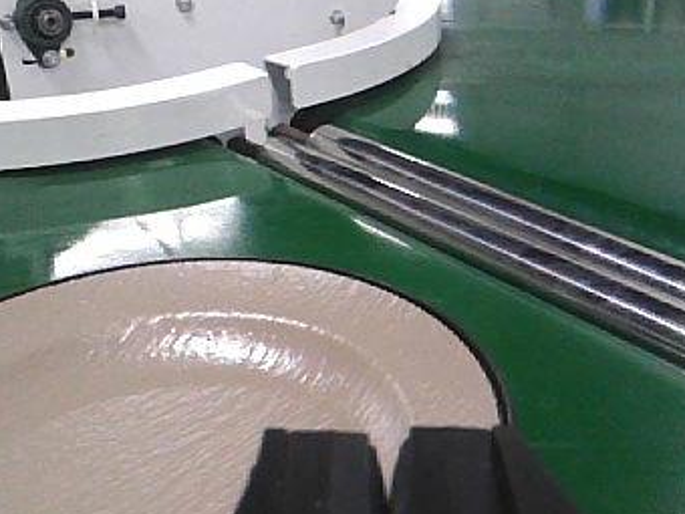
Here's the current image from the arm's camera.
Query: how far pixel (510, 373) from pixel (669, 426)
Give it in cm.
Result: 6.7 cm
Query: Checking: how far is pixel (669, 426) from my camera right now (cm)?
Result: 37.4 cm
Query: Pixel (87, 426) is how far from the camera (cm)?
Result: 35.5 cm
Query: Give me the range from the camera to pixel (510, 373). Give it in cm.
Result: 41.0 cm
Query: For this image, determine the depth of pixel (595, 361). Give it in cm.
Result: 41.5 cm
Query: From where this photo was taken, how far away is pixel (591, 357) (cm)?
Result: 41.8 cm
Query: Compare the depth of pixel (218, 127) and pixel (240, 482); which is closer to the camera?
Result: pixel (240, 482)
